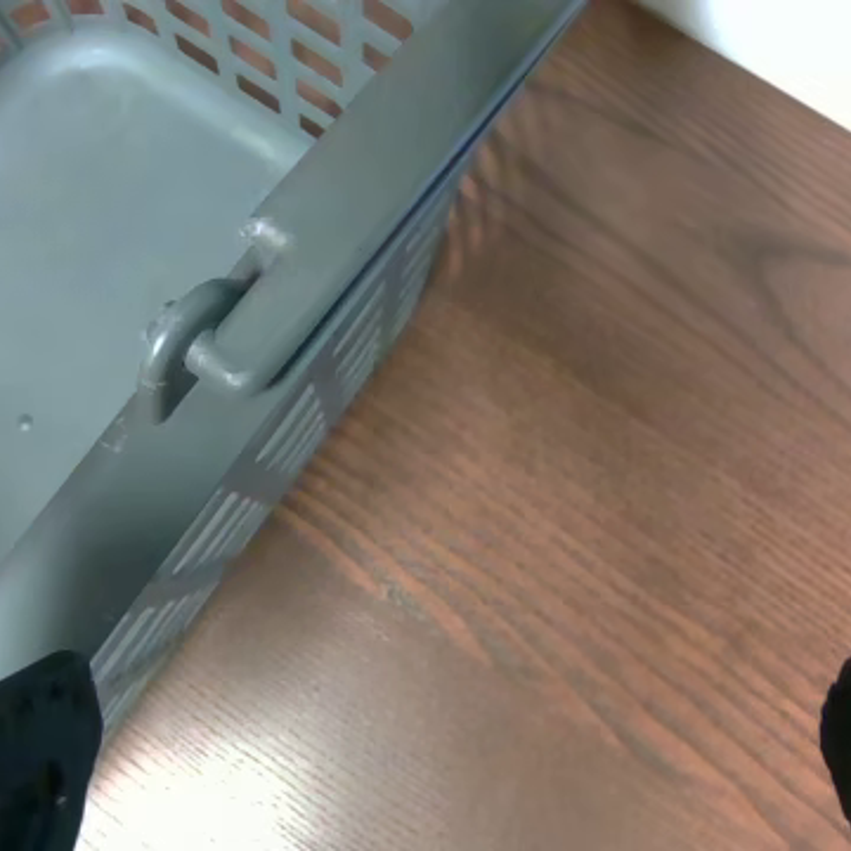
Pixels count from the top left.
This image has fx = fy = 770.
The remaining forward travel before the fingers are even with the grey basket at <57, 284> is 29.7 centimetres.
The lateral move that lines the hand up with the grey basket at <57, 284> is 19.7 centimetres left.
